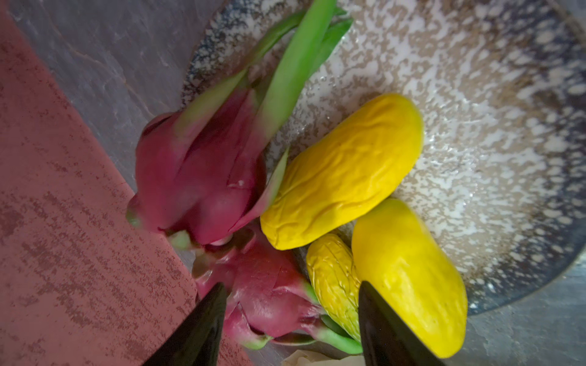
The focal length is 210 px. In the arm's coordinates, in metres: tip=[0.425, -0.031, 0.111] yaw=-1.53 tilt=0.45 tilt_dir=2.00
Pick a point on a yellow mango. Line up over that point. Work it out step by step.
Yellow mango: pixel (346, 173)
Going straight down, the gripper lands at: (316, 235)
Offset right in the image ≈ 0.010 m
Offset up in the image ≈ 0.037 m
Image right, in the arm's axes = (cos(yaw), sin(yaw)) = (cos(-1.53), sin(-1.53)) = (0.041, -0.999)
Image up, in the arm's axes = (-sin(yaw), cos(yaw)) = (0.999, 0.041)
Move = offset right * image right + offset up * image up = 0.010 * (0.041, -0.999) + 0.037 * (0.999, 0.041) = (0.037, -0.008) m
Goal = tip + move = (0.425, -0.031) + (0.037, -0.008) = (0.462, -0.039) m
Distance to move = sqrt(0.037^2 + (-0.008)^2) = 0.038 m
Lined up already (within 0.02 m)? 0.038 >= 0.02, so no
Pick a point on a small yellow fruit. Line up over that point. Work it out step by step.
Small yellow fruit: pixel (401, 261)
Going straight down, the gripper lands at: (316, 235)
Offset right in the image ≈ 0.048 m
Offset up in the image ≈ -0.005 m
Image right, in the arm's axes = (cos(yaw), sin(yaw)) = (cos(-1.53), sin(-1.53)) = (0.041, -0.999)
Image up, in the arm's axes = (-sin(yaw), cos(yaw)) = (0.999, 0.041)
Move = offset right * image right + offset up * image up = 0.048 * (0.041, -0.999) + (-0.005) * (0.999, 0.041) = (-0.003, -0.048) m
Goal = tip + move = (0.425, -0.031) + (-0.003, -0.048) = (0.422, -0.079) m
Distance to move = sqrt((-0.003)^2 + (-0.048)^2) = 0.048 m
Lined up already (within 0.02 m)? 0.048 >= 0.02, so no
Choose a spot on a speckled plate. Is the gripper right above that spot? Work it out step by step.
Speckled plate: pixel (487, 64)
Going straight down, the gripper lands at: (316, 235)
Offset right in the image ≈ 0.057 m
Offset up in the image ≈ 0.082 m
Image right, in the arm's axes = (cos(yaw), sin(yaw)) = (cos(-1.53), sin(-1.53)) = (0.041, -0.999)
Image up, in the arm's axes = (-sin(yaw), cos(yaw)) = (0.999, 0.041)
Move = offset right * image right + offset up * image up = 0.057 * (0.041, -0.999) + 0.082 * (0.999, 0.041) = (0.084, -0.054) m
Goal = tip + move = (0.425, -0.031) + (0.084, -0.054) = (0.509, -0.085) m
Distance to move = sqrt(0.084^2 + (-0.054)^2) = 0.100 m
Lined up (within 0.02 m)? 0.100 >= 0.02, so no
